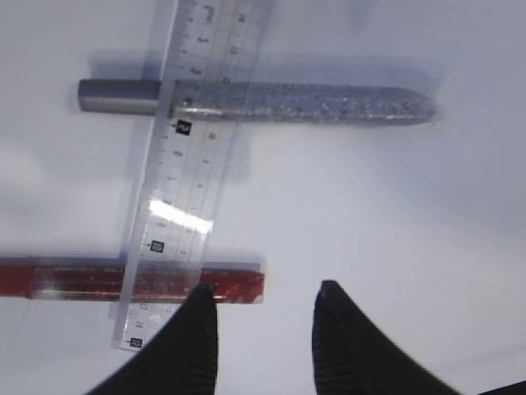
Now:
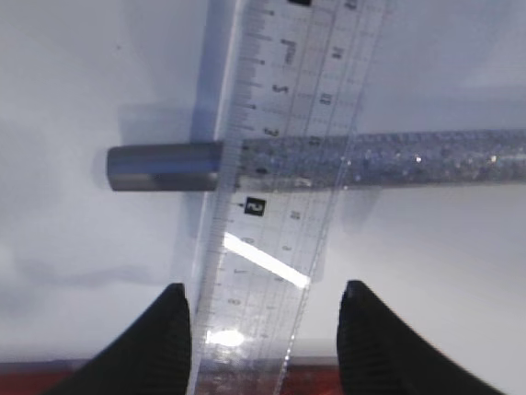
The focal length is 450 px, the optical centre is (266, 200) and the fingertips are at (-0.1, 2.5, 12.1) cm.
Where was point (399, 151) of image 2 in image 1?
[287, 94]
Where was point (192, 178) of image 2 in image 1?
[139, 103]
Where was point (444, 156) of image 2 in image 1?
[317, 100]
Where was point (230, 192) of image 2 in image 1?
[166, 116]
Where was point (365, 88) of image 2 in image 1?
[261, 44]
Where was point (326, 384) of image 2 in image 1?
[237, 279]
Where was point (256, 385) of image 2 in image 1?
[183, 278]
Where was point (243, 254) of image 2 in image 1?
[174, 164]
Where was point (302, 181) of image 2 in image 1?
[217, 110]
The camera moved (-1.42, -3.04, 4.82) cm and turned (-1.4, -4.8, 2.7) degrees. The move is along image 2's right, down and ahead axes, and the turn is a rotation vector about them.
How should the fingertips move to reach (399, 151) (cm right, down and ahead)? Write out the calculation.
Same point in image 1: (287, 94)
Lens distortion: small
With the camera's turn undone = (287, 94) rotated by (1.4, 4.8, -2.7) degrees = (320, 80)
Parallax in x = 320 - 399 = -79 px
Pixels from centre = 320 - 266 = 54 px
Depth = (focal length · move right - pixels from centre · move ahead) / parallax = (450 · (-1.42) - 54 · 4.82) / (-79) = (-639 - 260.28) / (-79) = -899.28 / (-79) = 11.4 cm
Right of the camera = (x - centre x) · depth / focal length = (399 - 266) · 11.4 / 450 = 3.4 cm
Down from the camera = (y - centre y) · depth / focal length = (151 - 200) · 11.4 / 450 = -1.2 cm
Offset = (right, down, depth) - fingertips = (3.4, -1.2, 11.4) - (-0.1, 2.5, 12.1) = (3.5, -3.7, -0.7) cm
If I closed now, would that point be between the fingertips? no
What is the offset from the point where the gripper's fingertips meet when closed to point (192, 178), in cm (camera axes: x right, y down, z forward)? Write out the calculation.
Same point in image 1: (139, 103)
Lens distortion: small
With the camera's turn undone = (139, 103) rotated by (1.4, 4.8, -2.7) degrees = (174, 99)
Parallax in y = 99 - 178 = -79 px
Pixels from centre = 99 - 200 = -101 px
Depth = (focal length · move down - pixels from centre · move ahead) / parallax = (450 · (-3.04) - (-101) · 4.82) / (-79) = (-1368 - (-486.82)) / (-79) = -881.18 / (-79) = 11.2 cm
Right of the camera = (x - centre x) · depth / focal length = (192 - 266) · 11.2 / 450 = -1.8 cm
Down from the camera = (y - centre y) · depth / focal length = (178 - 200) · 11.2 / 450 = -0.5 cm
Offset = (right, down, depth) - fingertips = (-1.8, -0.5, 11.2) - (-0.1, 2.5, 12.1) = (-1.7, -3.0, -0.9) cm
If I closed now, would that point be between the fingertips? no
